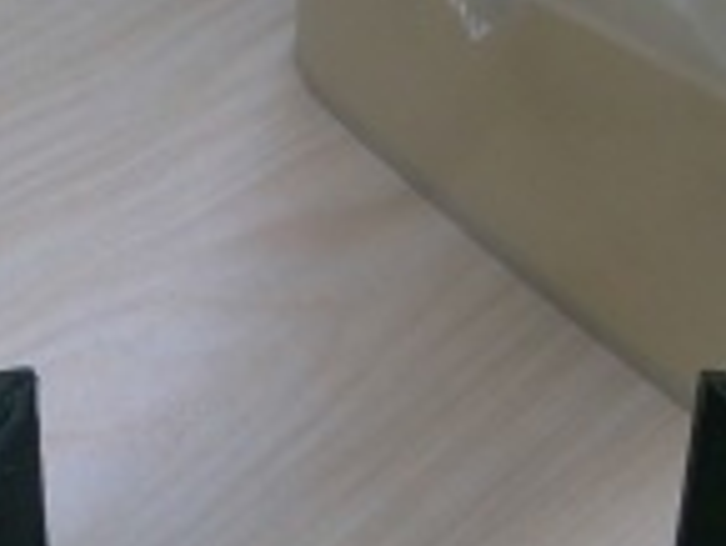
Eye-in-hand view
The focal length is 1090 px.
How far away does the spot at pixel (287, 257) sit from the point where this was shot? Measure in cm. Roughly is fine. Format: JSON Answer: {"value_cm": 21}
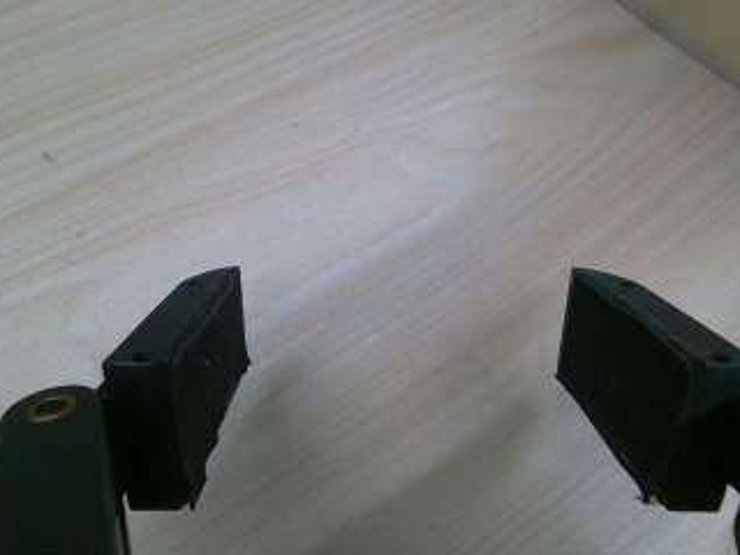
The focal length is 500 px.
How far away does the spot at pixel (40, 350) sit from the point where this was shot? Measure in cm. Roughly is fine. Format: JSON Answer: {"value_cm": 12}
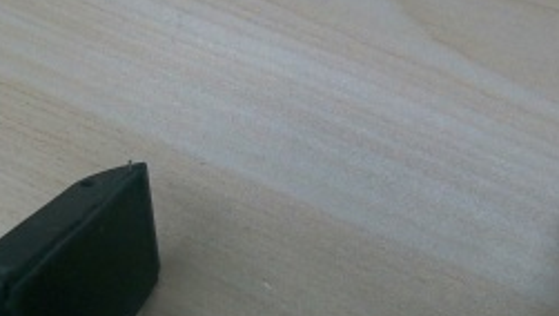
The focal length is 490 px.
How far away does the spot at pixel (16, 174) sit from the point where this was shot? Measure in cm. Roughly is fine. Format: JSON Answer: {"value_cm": 13}
